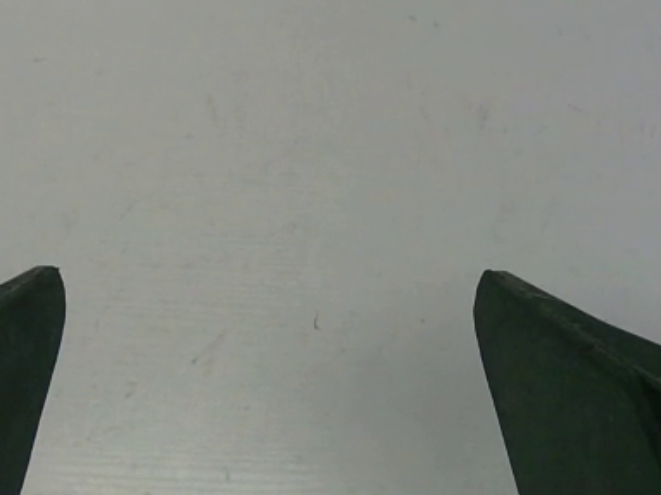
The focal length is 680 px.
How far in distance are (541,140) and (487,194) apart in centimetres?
5.0

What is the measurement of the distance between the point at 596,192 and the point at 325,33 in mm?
195

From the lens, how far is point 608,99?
0.414 m

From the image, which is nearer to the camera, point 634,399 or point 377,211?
point 634,399

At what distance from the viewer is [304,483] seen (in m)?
0.319

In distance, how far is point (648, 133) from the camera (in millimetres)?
402

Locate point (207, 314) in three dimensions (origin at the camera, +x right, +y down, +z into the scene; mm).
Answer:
(-64, 35, 356)

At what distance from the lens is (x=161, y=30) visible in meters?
0.448

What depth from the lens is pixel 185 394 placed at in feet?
1.109

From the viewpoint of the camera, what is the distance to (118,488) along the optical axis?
0.319 metres

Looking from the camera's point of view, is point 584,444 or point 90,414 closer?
point 584,444

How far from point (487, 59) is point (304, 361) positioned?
22.5cm

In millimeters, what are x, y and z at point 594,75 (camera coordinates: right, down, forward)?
(163, -107, 423)

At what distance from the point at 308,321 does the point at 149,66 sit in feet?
0.675

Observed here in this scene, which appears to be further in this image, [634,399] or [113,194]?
[113,194]

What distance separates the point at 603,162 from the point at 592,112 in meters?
0.036

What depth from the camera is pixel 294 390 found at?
33.8 centimetres

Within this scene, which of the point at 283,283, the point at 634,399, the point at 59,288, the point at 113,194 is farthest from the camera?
the point at 113,194

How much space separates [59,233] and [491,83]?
0.896 ft

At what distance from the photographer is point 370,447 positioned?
1.069 feet

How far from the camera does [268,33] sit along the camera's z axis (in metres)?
0.444

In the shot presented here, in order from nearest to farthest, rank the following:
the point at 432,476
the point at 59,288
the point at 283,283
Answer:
the point at 59,288 → the point at 432,476 → the point at 283,283

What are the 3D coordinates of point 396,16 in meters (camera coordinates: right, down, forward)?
(0.044, -0.154, 0.448)
